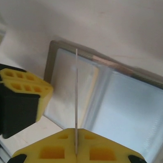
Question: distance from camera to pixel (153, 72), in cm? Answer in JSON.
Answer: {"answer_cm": 14.7}

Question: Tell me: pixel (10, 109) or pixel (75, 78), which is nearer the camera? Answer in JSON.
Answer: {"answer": "pixel (10, 109)"}

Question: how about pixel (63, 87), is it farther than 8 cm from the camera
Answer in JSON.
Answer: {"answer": true}

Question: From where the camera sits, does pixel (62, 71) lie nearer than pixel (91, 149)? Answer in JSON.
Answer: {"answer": false}

